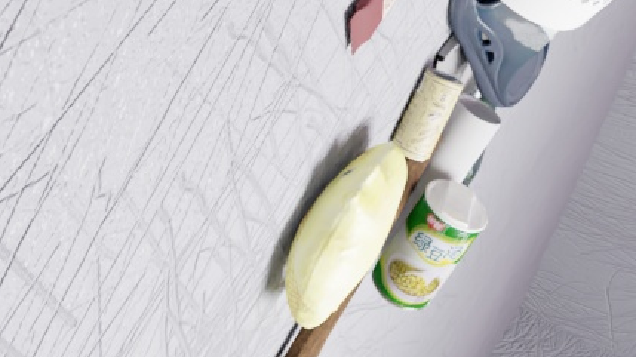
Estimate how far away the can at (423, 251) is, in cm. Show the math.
Endpoints: (469, 187), (388, 301)
Real size ≈ 13.5 cm
Apparent size = √((469 - 388)² + (301 - 187)²) = 140 px
Focal length ≈ 1360 px
Depth = focal length × real size / apparent size = 1360 × 13.5 / 140 = 131.1 cm
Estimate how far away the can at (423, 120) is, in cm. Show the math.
Endpoints: (447, 72), (406, 158)
Real size ≈ 8.8 cm
Apparent size = √((447 - 406)² + (158 - 72)²) = 95 px
Depth = focal length × real size / apparent size = 1360 × 8.8 / 95 = 126.0 cm
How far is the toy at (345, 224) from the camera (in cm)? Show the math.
Endpoints: (403, 151), (291, 318)
Real size ≈ 16.4 cm
Apparent size = √((403 - 291)² + (318 - 151)²) = 201 px
Depth = focal length × real size / apparent size = 1360 × 16.4 / 201 = 111.0 cm
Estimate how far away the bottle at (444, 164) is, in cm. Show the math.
Endpoints: (469, 93), (399, 229)
Real size ≈ 15.2 cm
Apparent size = √((469 - 399)² + (229 - 93)²) = 153 px
Depth = focal length × real size / apparent size = 1360 × 15.2 / 153 = 135.1 cm
